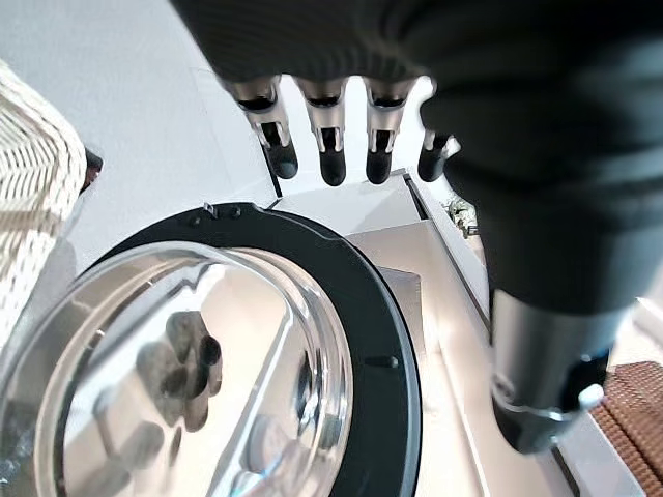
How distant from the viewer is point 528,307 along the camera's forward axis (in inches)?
2.65

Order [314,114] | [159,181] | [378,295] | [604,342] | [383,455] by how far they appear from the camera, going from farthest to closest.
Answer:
[159,181], [378,295], [383,455], [314,114], [604,342]

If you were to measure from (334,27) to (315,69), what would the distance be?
13 mm

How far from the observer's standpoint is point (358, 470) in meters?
0.231

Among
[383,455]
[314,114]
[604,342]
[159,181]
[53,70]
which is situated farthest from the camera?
[159,181]

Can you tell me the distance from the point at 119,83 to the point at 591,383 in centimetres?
106.3

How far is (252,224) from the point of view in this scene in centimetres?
37.0

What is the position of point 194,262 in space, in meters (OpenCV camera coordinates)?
(-0.140, -0.004, 0.316)

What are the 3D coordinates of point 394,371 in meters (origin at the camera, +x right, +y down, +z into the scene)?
(0.045, 0.083, 0.260)

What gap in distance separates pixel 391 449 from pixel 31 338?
0.298 meters

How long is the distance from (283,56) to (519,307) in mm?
76

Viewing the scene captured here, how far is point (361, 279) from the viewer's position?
310 millimetres

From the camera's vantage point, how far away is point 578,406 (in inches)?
3.01

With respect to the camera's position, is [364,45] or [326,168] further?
[326,168]

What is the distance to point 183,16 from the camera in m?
0.071

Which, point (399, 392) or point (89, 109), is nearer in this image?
point (399, 392)

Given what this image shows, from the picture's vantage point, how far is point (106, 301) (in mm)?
309

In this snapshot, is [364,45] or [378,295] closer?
[364,45]

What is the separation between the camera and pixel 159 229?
0.389 metres

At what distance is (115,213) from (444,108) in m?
0.864

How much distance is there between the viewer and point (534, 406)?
0.080 meters

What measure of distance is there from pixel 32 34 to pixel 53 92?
0.349 ft

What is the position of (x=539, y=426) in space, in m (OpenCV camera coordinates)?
(0.051, 0.040, 0.083)
